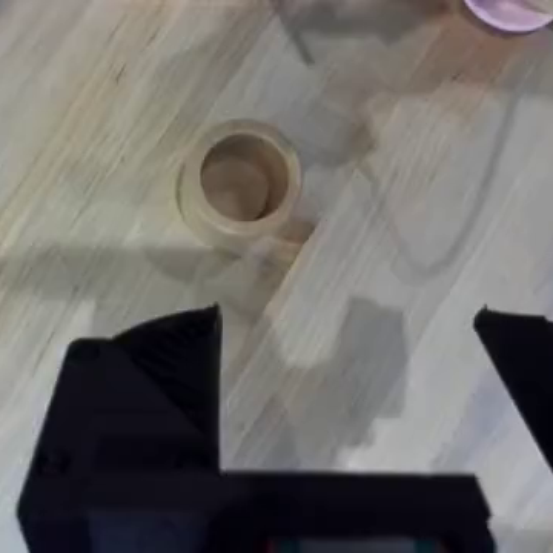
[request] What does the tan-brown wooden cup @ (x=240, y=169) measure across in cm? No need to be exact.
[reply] Approximately 6 cm.
